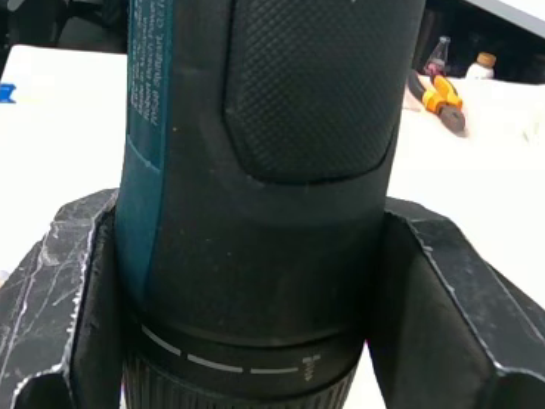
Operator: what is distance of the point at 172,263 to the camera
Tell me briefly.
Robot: Roughly 7.3 cm from the viewpoint.
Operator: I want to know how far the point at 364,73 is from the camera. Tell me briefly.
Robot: Roughly 6.5 cm.
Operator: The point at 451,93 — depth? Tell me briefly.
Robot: It's about 68.3 cm away.
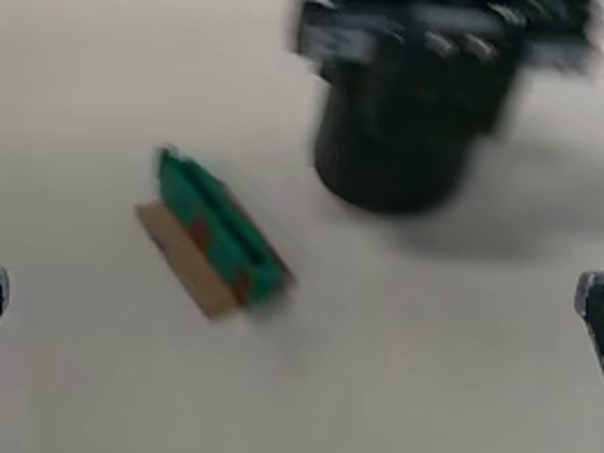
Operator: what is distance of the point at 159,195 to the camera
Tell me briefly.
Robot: Roughly 23.6 cm from the viewpoint.
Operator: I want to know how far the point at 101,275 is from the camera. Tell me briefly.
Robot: Roughly 21.6 cm.
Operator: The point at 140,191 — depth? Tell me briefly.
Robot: It's about 23.6 cm away.
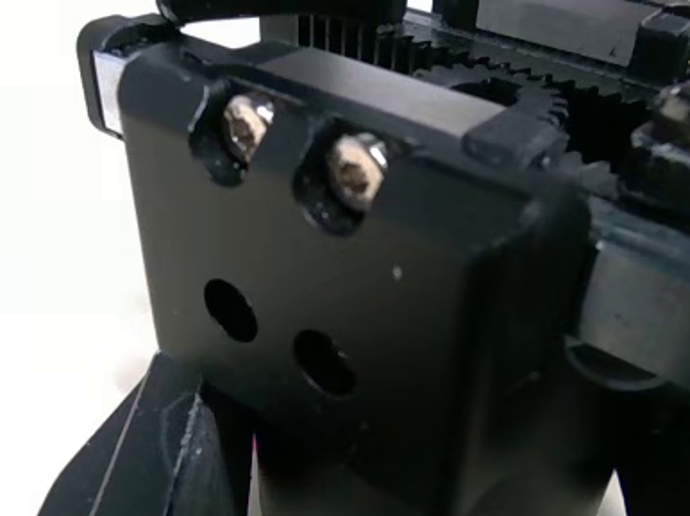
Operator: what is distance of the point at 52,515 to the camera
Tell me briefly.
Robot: Roughly 5.9 cm from the viewpoint.
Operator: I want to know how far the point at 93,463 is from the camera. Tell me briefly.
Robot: Roughly 6.2 cm.
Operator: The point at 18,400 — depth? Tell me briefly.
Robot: It's about 11.1 cm away.
